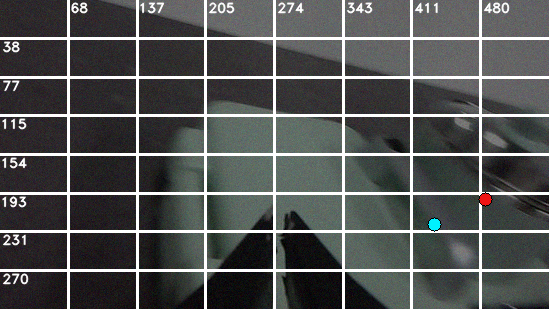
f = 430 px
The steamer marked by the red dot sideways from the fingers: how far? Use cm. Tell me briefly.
Roughly 15.6 cm right.

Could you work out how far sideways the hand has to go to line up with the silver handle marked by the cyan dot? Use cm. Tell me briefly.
10.3 cm right, more or less.

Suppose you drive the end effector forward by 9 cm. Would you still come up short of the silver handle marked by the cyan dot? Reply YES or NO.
YES

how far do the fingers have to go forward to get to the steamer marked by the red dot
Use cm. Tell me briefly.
That'd be 18.4 cm.

